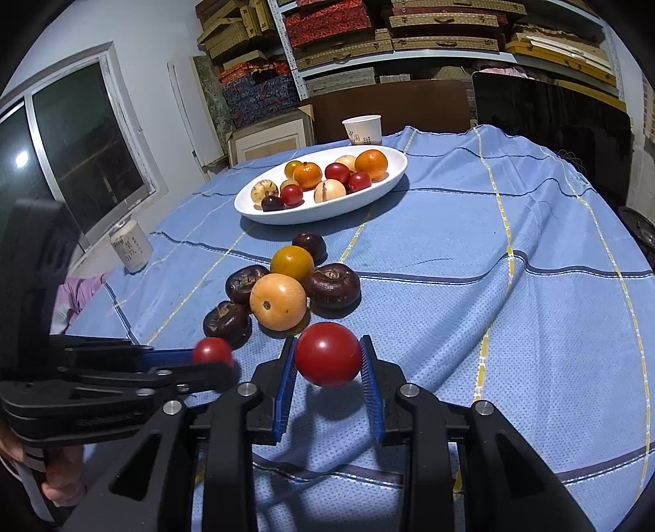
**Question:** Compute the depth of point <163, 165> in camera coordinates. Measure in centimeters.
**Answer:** 114.6 cm

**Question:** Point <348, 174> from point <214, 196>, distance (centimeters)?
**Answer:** 37.1 cm

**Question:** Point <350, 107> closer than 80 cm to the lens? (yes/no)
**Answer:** no

